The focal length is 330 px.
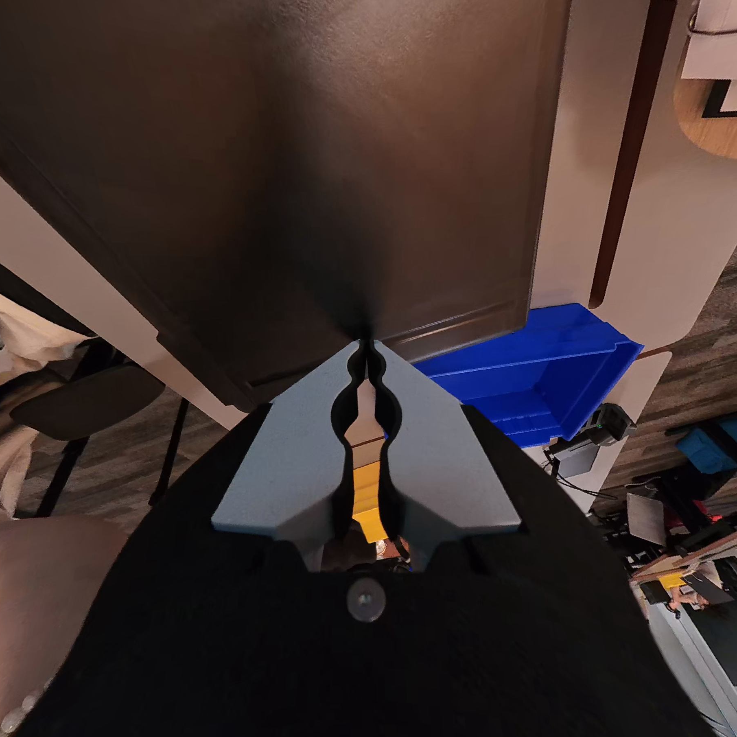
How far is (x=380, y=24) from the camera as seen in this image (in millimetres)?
81

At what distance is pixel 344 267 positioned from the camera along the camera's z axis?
126mm

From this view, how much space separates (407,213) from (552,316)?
388 millimetres

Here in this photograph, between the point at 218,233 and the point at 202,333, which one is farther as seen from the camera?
the point at 202,333

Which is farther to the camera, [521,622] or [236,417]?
[236,417]

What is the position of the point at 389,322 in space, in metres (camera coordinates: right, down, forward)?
(0.010, -0.021, 0.149)

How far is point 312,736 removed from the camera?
0.123 feet

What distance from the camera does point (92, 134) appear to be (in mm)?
86

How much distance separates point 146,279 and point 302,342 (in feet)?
0.204

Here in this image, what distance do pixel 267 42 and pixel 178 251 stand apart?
0.211 ft

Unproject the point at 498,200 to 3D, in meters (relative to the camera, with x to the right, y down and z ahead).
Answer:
(0.046, -0.059, 0.117)

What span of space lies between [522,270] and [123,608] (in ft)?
0.521

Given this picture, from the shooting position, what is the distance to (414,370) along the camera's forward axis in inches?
4.34

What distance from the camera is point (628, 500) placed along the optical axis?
3.349 meters

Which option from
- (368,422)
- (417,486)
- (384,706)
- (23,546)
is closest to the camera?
(384,706)

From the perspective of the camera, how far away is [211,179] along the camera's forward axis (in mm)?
98

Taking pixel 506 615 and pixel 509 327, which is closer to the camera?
pixel 506 615

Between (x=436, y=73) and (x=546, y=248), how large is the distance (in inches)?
13.99

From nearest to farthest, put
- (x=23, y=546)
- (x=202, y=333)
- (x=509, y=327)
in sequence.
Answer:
(x=202, y=333) < (x=509, y=327) < (x=23, y=546)

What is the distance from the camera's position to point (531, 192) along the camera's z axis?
11.7cm

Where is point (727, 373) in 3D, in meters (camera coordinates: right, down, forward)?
(2.241, 0.033, 2.068)

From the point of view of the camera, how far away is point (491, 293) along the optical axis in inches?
5.78

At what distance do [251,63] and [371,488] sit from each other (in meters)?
0.706
